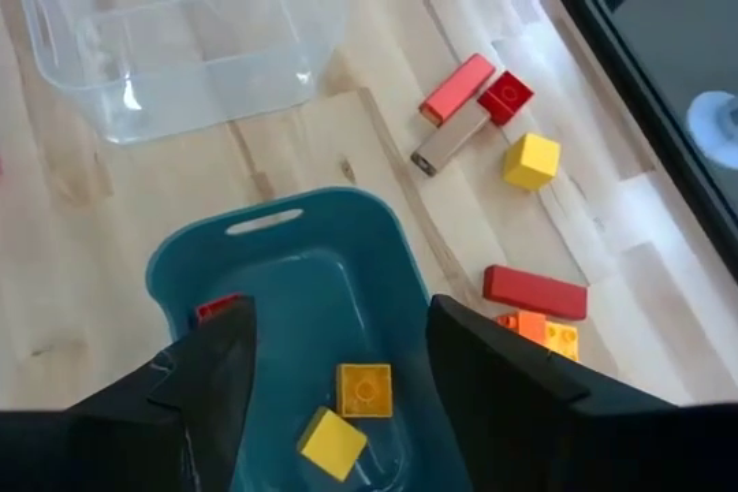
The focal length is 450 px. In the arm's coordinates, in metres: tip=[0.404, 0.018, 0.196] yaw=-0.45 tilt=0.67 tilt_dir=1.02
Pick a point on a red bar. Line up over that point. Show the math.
Red bar: at (462, 84)
Where the gripper would land: (300, 361)
Offset right in the image: about 0.134 m
Offset up in the image: about 0.226 m
Image right, in the arm's axes = (cos(yaw), sin(yaw)) = (cos(-0.45), sin(-0.45)) = (0.900, -0.435)
Image up, in the arm's axes = (-sin(yaw), cos(yaw)) = (0.435, 0.900)
Move = offset right * image right + offset up * image up = 0.134 * (0.900, -0.435) + 0.226 * (0.435, 0.900) = (0.219, 0.145) m
Goal = tip + move = (0.404, 0.018) + (0.219, 0.145) = (0.623, 0.163) m
Distance to move = sqrt(0.219^2 + 0.145^2) = 0.263 m
Lined up before moving (within 0.02 m)? 0.263 >= 0.02, so no
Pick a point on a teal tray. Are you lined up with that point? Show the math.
Teal tray: at (306, 252)
Where the gripper would land: (300, 361)
Offset right in the image: about 0.003 m
Offset up in the image: about 0.076 m
Image right, in the arm's axes = (cos(yaw), sin(yaw)) = (cos(-0.45), sin(-0.45)) = (0.900, -0.435)
Image up, in the arm's axes = (-sin(yaw), cos(yaw)) = (0.435, 0.900)
Move = offset right * image right + offset up * image up = 0.003 * (0.900, -0.435) + 0.076 * (0.435, 0.900) = (0.036, 0.067) m
Goal = tip + move = (0.404, 0.018) + (0.036, 0.067) = (0.440, 0.085) m
Distance to move = sqrt(0.036^2 + 0.067^2) = 0.076 m
Lined up (within 0.02 m)? 0.076 >= 0.02, so no
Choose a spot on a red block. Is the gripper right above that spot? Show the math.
Red block: at (535, 293)
Where the gripper would land: (300, 361)
Offset right in the image: about 0.173 m
Offset up in the image: about 0.049 m
Image right, in the arm's axes = (cos(yaw), sin(yaw)) = (cos(-0.45), sin(-0.45)) = (0.900, -0.435)
Image up, in the arm's axes = (-sin(yaw), cos(yaw)) = (0.435, 0.900)
Move = offset right * image right + offset up * image up = 0.173 * (0.900, -0.435) + 0.049 * (0.435, 0.900) = (0.177, -0.031) m
Goal = tip + move = (0.404, 0.018) + (0.177, -0.031) = (0.581, -0.013) m
Distance to move = sqrt(0.177^2 + (-0.031)^2) = 0.180 m
Lined up (within 0.02 m)? 0.180 >= 0.02, so no
